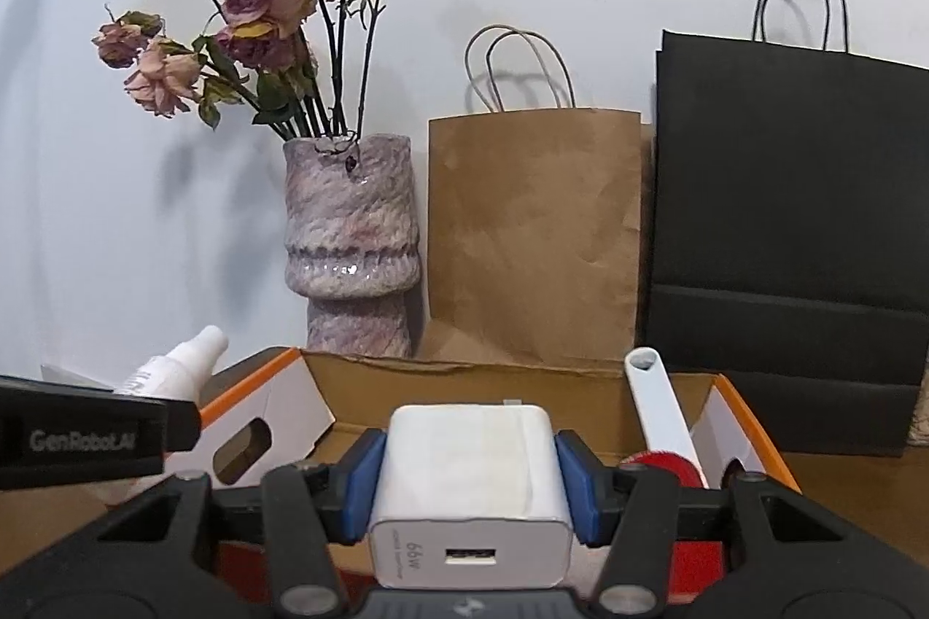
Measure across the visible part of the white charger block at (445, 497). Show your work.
True span ≈ 3.9 cm
Edge pixels: (375, 499), (565, 494)
Span in the image = sqrt((565 - 375)^2 + (499 - 494)^2) = 190 px
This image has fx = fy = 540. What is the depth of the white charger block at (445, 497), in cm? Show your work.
Distance = focal length * true span / span in the image = 540 * 3.9 / 190 = 11.1 cm
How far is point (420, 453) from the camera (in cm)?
11.8
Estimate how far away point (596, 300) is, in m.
0.452
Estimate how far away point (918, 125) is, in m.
0.295
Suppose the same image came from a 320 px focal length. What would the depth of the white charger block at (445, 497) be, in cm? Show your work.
Distance = focal length * true span / span in the image = 320 * 3.9 / 190 = 6.6 cm
